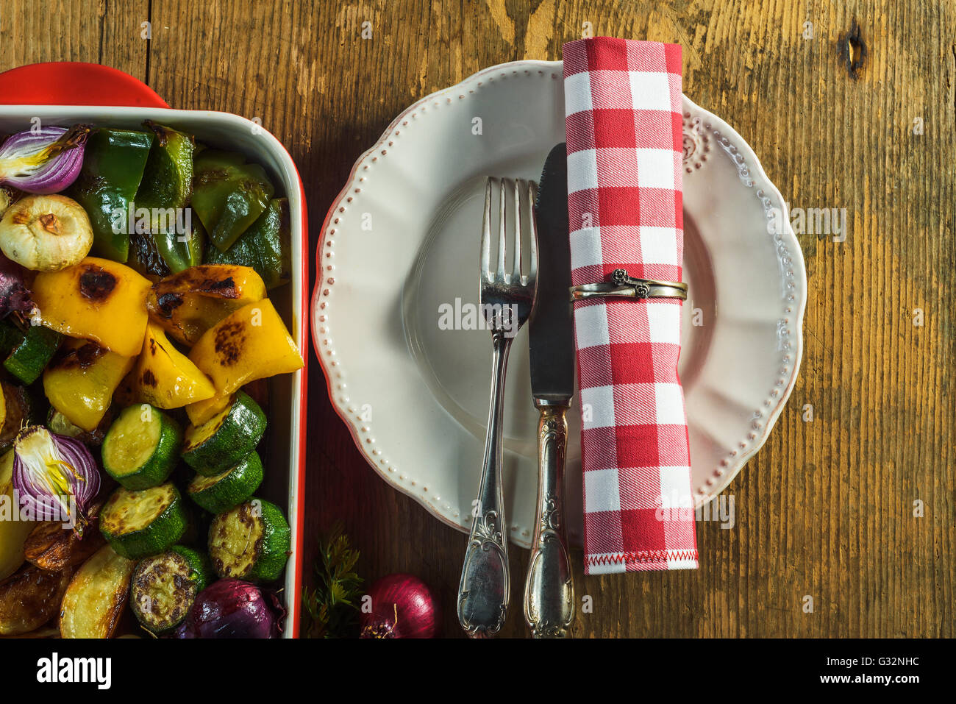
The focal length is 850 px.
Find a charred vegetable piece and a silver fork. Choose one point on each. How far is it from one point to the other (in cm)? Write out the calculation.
Charred vegetable piece: pixel (111, 187), depth: about 37.5 cm
Silver fork: pixel (504, 327), depth: about 41.2 cm
Gap across the image: about 18.4 cm
Depth gap = 41.2 - 37.5 = 3.7 cm
Distance = sqrt(gap across the image^2 + depth gap^2) = sqrt(18.4^2 + 3.7^2) = 18.8 cm
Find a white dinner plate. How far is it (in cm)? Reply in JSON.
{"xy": [435, 268], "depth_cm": 43.2}
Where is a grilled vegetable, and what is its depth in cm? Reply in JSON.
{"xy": [170, 199], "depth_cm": 38.2}
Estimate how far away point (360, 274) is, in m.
0.411
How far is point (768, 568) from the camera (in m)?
0.428
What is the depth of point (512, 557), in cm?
41.6
